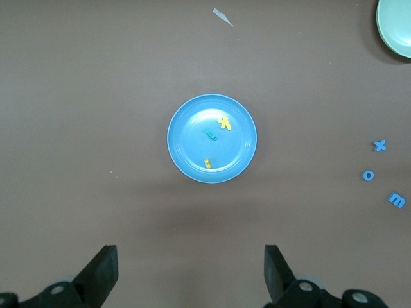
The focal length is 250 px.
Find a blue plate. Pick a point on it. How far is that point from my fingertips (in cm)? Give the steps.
Where the fingertips would meet: pixel (192, 250), depth ≈ 16.4 cm
Blue plate: pixel (190, 138), depth ≈ 56.4 cm
Ahead = object depth - fingertip depth = 56.4 - 16.4 = 40.0 cm
Right of the fingertips ≈ -2.8 cm
Down from the fingertips ≈ -10.4 cm
Straight-line distance = sqrt(ahead^2 + right^2 + down^2) = sqrt(40.0^2 + (-2.8)^2 + (-10.4)^2) = 41.4 cm
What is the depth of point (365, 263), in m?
0.617
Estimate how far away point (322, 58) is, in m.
0.553
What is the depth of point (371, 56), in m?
0.554
